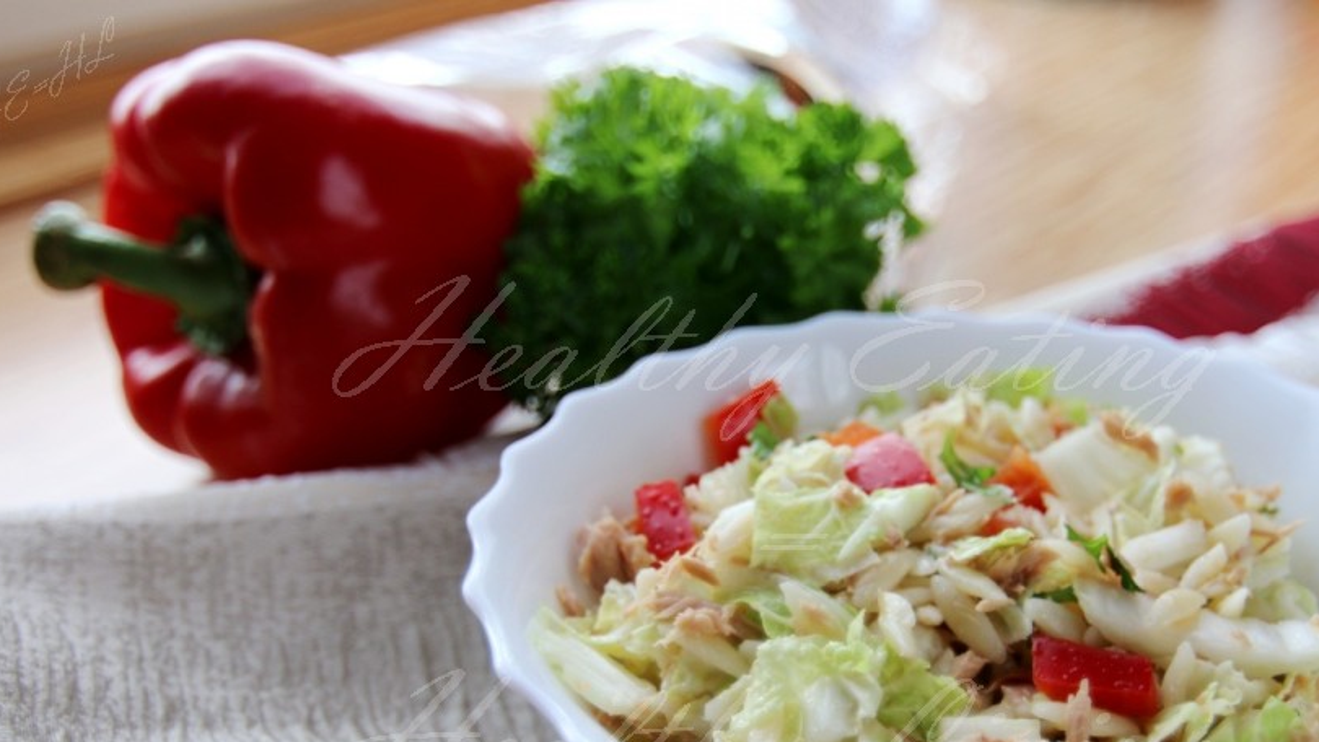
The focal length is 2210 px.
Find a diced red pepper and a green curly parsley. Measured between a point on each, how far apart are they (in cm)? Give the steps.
Diced red pepper: at (1099, 676), depth ≈ 33.9 cm
Green curly parsley: at (689, 225), depth ≈ 46.0 cm
Difference in the image plane ≈ 11.0 cm
Depth difference = 46.0 - 33.9 = 12.1 cm
Straight-line distance = √(difference in the image plane² + depth difference²) = √(11.0² + 12.1²) = 16.4 cm
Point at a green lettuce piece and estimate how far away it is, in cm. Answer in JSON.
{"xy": [826, 513], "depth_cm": 35.5}
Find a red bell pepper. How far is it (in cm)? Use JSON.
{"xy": [295, 259], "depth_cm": 46.5}
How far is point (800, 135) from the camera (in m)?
0.467
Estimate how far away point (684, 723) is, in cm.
33.8
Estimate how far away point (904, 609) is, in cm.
34.3
